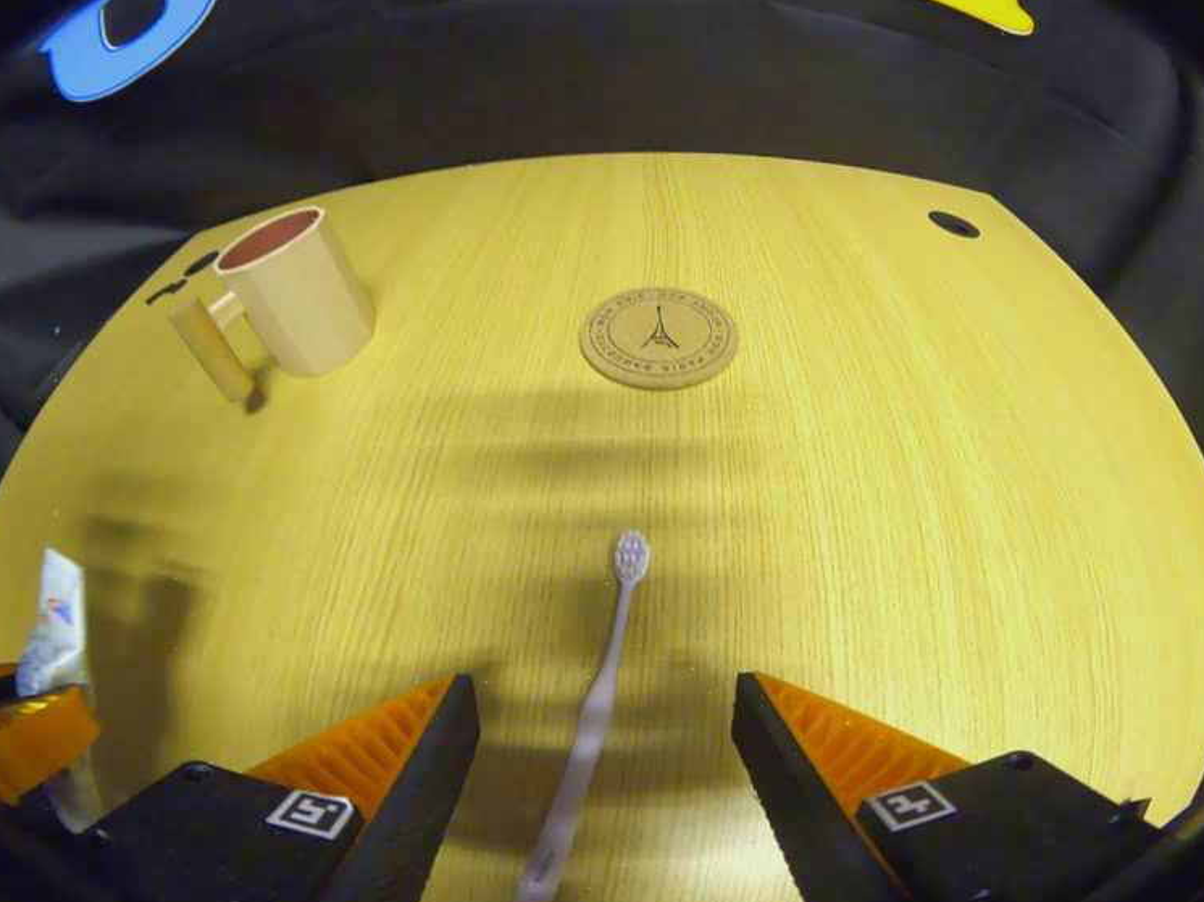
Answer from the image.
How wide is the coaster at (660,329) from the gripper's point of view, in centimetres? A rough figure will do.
Approximately 9 cm
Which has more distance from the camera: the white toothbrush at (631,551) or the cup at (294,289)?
The cup
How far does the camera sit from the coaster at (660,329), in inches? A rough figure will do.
Approximately 11 in
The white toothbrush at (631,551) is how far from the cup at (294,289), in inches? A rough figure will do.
Approximately 10 in
